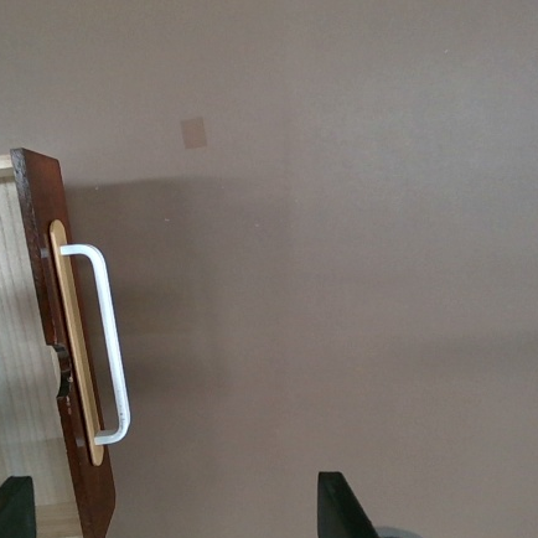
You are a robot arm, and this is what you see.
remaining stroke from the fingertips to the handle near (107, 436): 22.0cm
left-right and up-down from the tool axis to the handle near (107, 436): 7.0cm to the left, 9.5cm down
